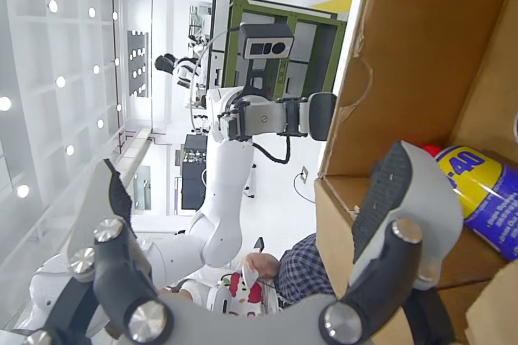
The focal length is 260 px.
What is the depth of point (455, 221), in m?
0.073
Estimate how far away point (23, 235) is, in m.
4.075
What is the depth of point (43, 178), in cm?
450.3
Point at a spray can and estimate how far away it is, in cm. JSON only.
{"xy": [494, 200], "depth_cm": 19.0}
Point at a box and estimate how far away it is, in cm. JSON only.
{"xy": [407, 31], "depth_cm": 23.3}
